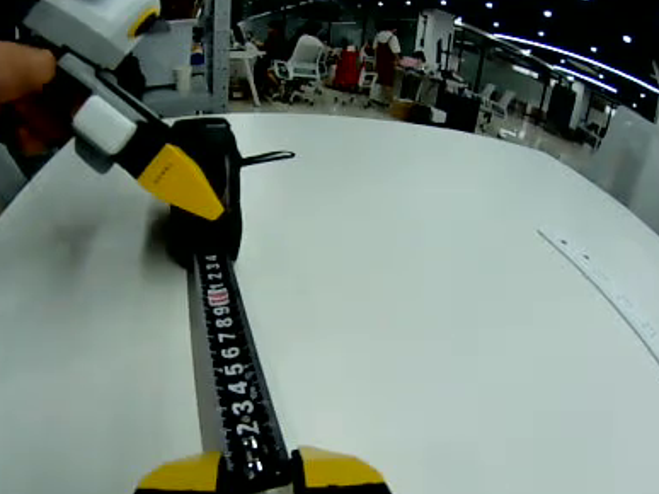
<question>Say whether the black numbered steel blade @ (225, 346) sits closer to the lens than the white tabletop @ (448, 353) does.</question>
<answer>Yes.</answer>
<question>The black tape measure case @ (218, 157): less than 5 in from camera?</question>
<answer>No.</answer>
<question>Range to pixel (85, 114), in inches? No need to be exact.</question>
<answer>About 6 in.</answer>
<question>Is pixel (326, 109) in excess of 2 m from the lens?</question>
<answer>Yes.</answer>
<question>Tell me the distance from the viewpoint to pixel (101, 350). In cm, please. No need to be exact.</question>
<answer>About 15 cm.</answer>
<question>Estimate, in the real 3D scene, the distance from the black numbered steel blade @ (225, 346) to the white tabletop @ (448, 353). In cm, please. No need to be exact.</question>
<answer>About 12 cm.</answer>
